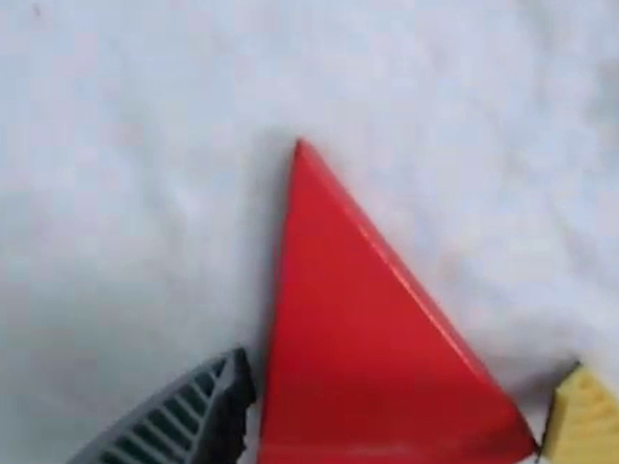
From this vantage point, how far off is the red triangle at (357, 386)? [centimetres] 11.4 cm or so.
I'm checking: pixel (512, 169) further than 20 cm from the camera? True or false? false
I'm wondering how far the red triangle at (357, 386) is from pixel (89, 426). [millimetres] 54 mm
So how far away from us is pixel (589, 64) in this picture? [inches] It's about 4.0 in away.
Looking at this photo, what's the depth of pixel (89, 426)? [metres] Its depth is about 0.123 m.
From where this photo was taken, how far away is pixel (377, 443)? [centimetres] Roughly 11.7 cm.
